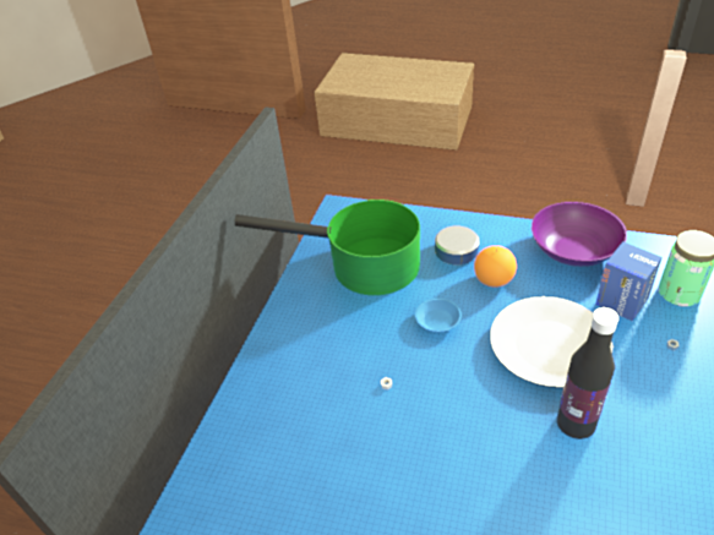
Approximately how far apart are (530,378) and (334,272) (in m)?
0.428

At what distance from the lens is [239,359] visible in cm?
110.5

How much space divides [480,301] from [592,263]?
0.216 m

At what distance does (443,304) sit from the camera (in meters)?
1.150

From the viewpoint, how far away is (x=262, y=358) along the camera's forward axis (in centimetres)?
110.3

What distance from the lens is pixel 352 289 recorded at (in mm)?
1205

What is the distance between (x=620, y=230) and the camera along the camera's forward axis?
1.218 metres

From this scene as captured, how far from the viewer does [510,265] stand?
114.6 cm

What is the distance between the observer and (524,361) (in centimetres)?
104.4

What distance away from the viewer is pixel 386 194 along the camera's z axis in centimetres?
267.9

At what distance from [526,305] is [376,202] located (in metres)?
0.348

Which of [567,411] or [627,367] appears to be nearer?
[567,411]

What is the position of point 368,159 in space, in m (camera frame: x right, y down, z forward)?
(0.050, -0.470, 2.881)

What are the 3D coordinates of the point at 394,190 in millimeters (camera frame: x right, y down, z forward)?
(157, -316, 2695)

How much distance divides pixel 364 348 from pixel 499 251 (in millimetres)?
298

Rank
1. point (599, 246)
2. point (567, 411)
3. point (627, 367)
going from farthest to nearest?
1. point (599, 246)
2. point (627, 367)
3. point (567, 411)

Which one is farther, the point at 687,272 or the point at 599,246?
the point at 599,246
